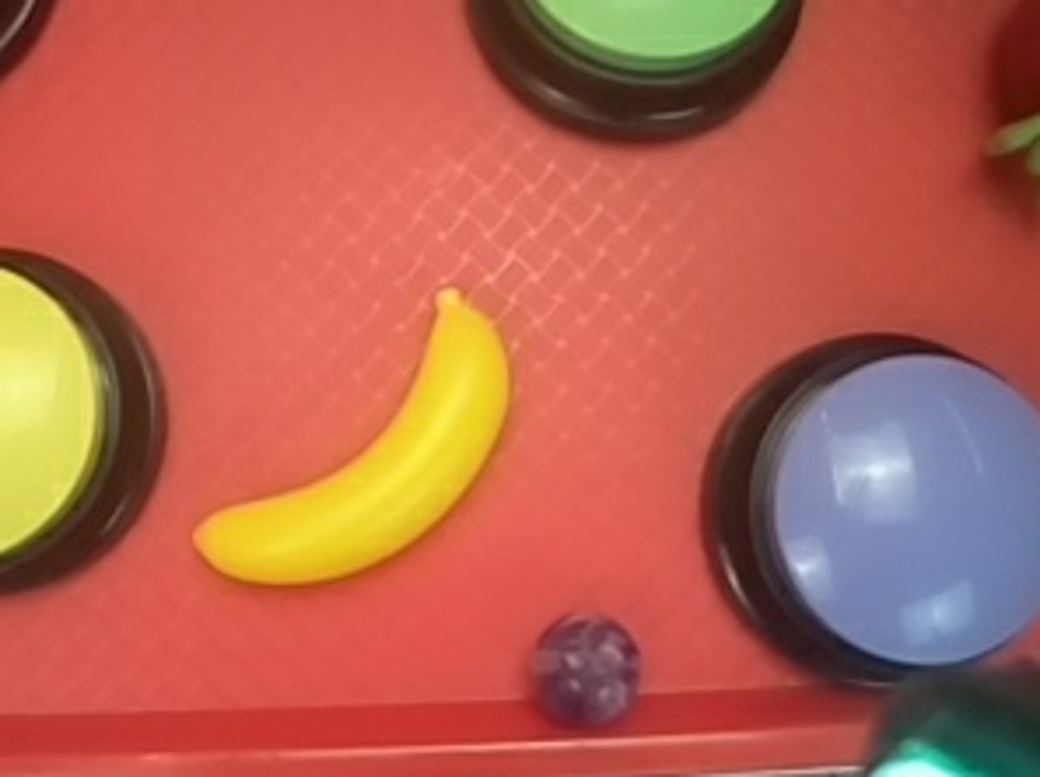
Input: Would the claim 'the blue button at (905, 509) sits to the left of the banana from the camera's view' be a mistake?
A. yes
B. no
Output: A
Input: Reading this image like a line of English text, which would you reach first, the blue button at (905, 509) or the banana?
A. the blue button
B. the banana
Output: B
